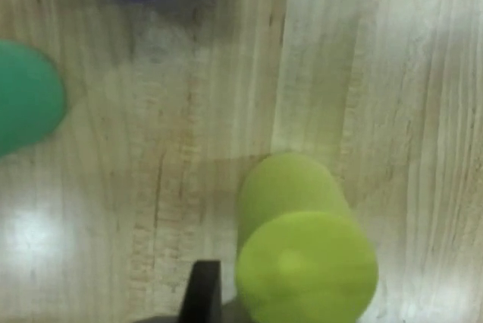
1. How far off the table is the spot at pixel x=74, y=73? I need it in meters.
About 0.000 metres.
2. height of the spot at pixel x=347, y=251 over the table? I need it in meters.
About 0.078 metres.
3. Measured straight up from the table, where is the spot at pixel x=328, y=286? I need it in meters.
About 0.078 metres.
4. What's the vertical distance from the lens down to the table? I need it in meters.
About 0.213 metres.
